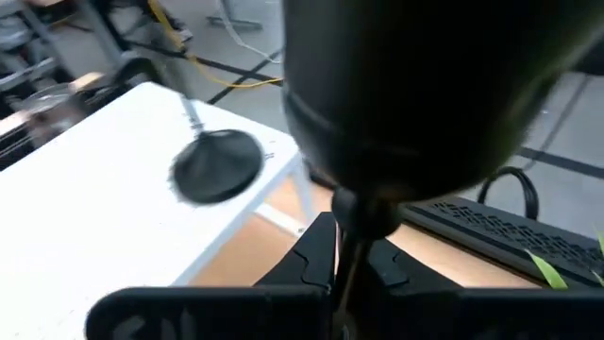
<question>the depth at pixel [243, 14]?</question>
<answer>about 3.06 m</answer>
<question>Compute the norm of the vector from pixel [332, 229] to pixel [37, 65].</question>
<answer>about 2.33 m</answer>
<question>Guess how far pixel [332, 229] is from the lens.</question>
<answer>about 0.09 m</answer>
<question>Nearer to camera: pixel [37, 65], or pixel [71, 242]?</question>
<answer>pixel [71, 242]</answer>
<question>Compute the depth of pixel [179, 44] in camera coordinates.</question>
<answer>about 2.64 m</answer>
<question>I need to know which is nearer the camera, pixel [575, 184] or pixel [233, 45].</question>
<answer>pixel [575, 184]</answer>
